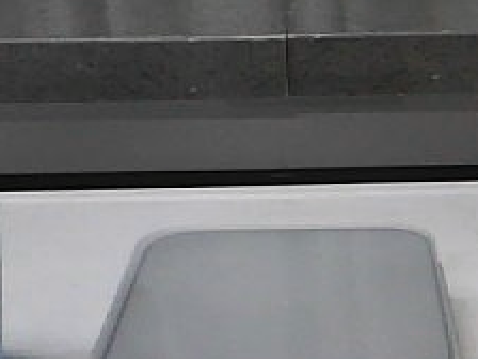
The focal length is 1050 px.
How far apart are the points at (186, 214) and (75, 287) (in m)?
0.107
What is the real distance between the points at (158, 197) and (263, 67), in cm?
10.4
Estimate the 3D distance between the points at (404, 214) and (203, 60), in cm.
15.2
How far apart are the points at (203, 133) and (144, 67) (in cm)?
5.9
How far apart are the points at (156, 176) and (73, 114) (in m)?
0.063
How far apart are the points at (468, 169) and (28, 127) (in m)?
0.280
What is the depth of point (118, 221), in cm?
62.4
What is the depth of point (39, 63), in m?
0.628
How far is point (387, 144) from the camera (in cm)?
67.7
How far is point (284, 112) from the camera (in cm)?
66.4
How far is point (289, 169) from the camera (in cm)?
67.9
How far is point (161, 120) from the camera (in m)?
0.661
